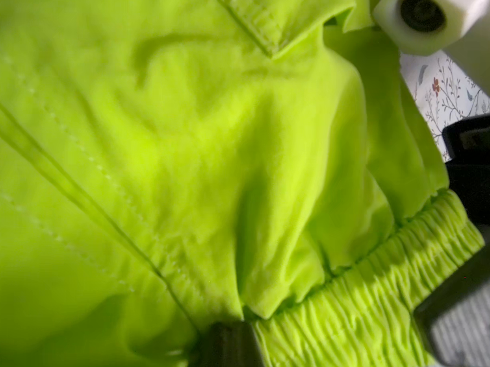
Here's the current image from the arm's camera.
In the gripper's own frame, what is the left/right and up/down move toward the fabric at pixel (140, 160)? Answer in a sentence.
It's 2.6 cm to the left and 5.9 cm up in the gripper's frame.
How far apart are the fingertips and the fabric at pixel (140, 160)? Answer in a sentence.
I'd put it at 6.5 cm.
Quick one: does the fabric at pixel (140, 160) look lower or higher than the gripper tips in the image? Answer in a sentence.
In the image, the fabric at pixel (140, 160) appears higher than the gripper tips.
